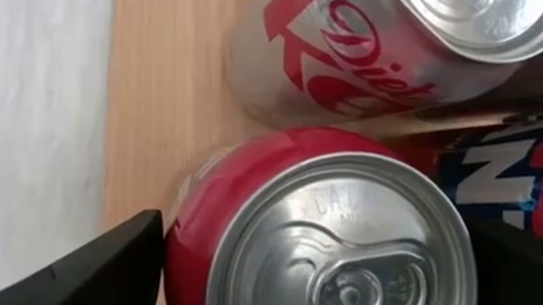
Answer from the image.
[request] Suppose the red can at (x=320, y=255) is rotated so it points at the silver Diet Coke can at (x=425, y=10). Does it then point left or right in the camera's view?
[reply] right
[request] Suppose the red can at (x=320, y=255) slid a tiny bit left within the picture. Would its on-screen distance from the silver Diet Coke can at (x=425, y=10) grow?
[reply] yes
